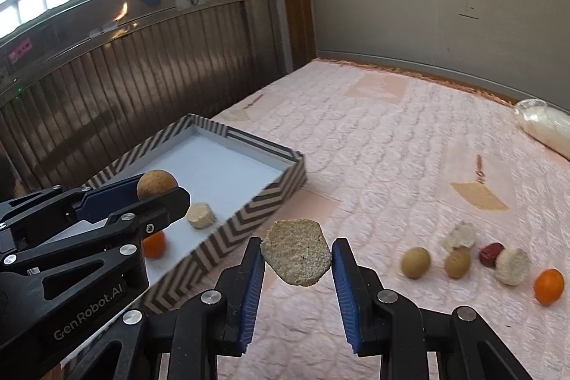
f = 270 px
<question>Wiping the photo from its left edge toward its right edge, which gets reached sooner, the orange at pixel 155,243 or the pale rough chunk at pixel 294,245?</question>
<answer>The orange.</answer>
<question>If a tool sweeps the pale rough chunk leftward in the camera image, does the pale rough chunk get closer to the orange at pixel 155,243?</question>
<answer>Yes.</answer>
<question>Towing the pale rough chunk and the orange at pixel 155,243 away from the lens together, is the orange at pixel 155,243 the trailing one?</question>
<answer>No.</answer>
